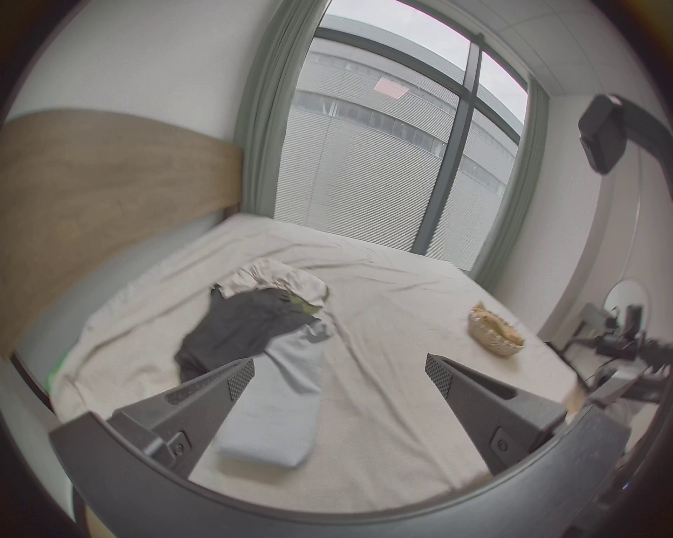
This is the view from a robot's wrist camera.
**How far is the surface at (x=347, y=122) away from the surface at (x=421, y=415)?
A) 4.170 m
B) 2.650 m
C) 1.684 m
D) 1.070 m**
C

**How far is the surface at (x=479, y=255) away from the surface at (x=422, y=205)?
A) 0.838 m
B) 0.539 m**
A

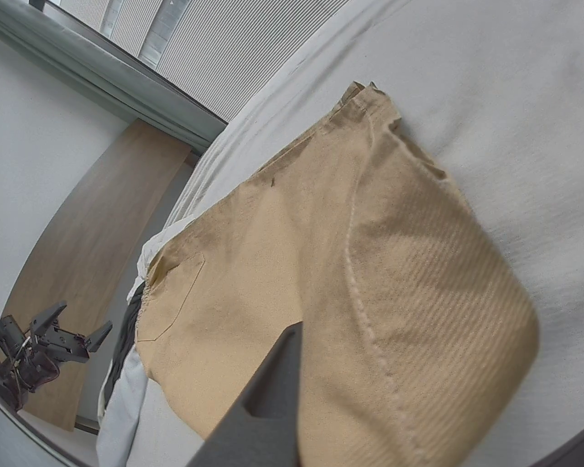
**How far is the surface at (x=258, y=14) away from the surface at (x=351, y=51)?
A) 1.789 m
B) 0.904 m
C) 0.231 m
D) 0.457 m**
B

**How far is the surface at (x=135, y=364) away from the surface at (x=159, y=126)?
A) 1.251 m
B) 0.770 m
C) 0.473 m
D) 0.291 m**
A

